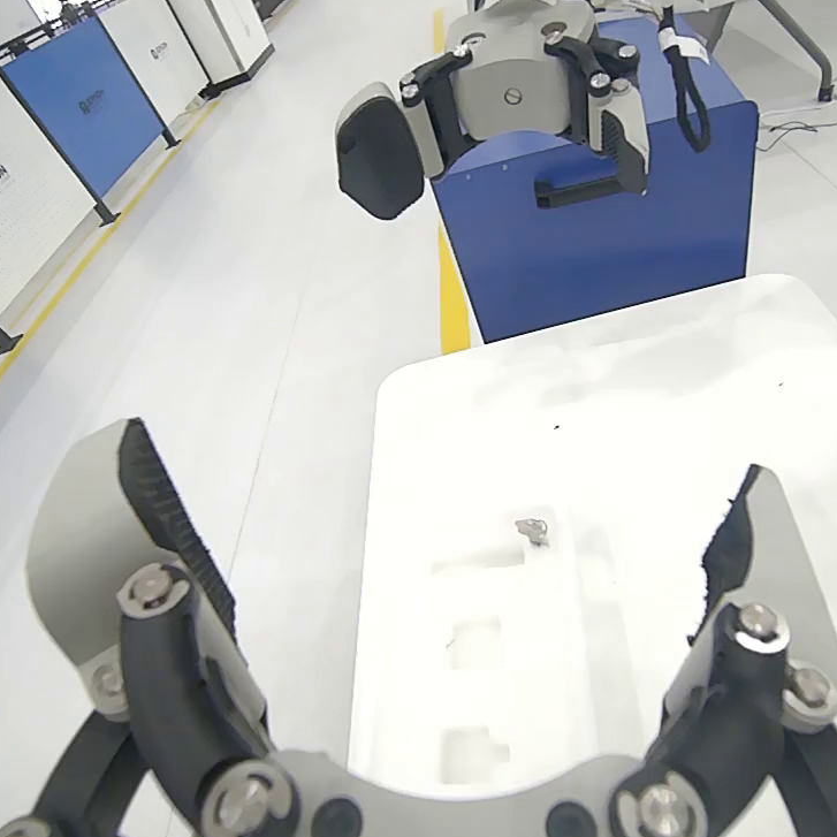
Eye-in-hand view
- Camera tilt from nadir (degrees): 49
